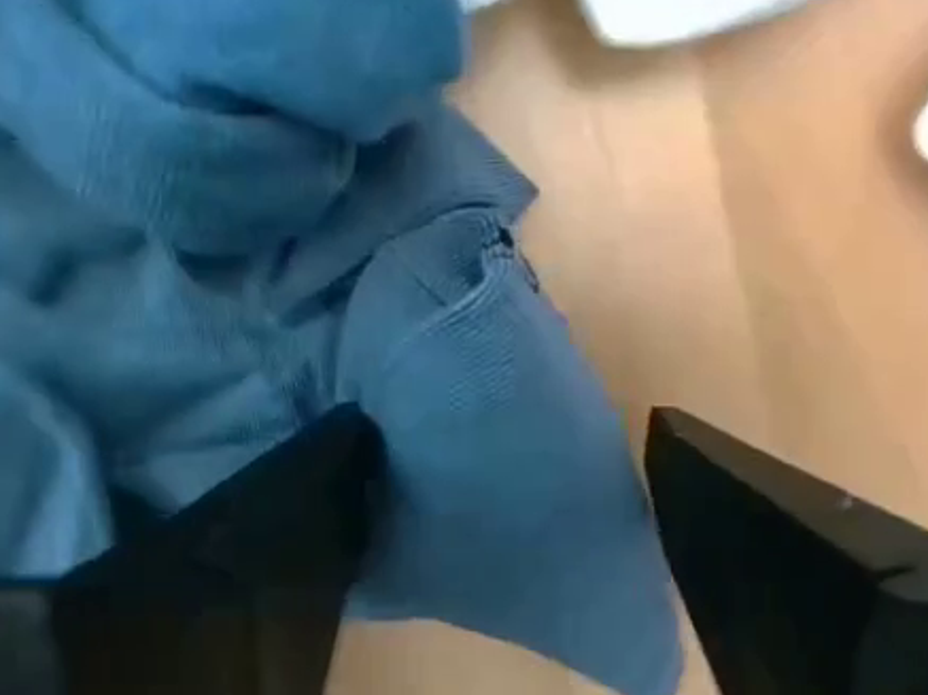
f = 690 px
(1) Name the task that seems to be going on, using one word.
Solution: Folding
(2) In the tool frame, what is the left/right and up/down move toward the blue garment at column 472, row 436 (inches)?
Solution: 0.3 inches to the left; 0.3 inches up
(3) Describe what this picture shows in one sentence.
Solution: Two dark gripper fingers are positioned around part of a crumpled blue fabric item lying on a light wooden surface, with bits of white objects at the edges of the view.
